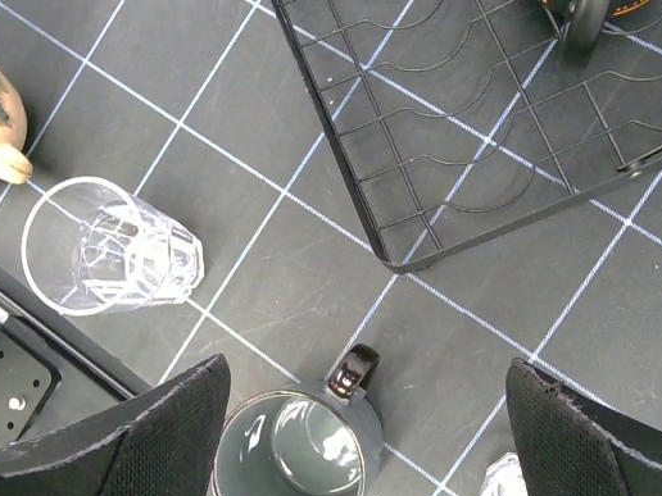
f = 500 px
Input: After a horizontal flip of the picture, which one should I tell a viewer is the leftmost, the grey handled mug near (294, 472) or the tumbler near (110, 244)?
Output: the grey handled mug
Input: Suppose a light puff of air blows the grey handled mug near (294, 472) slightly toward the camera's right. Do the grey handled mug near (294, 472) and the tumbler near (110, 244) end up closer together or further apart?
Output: further apart
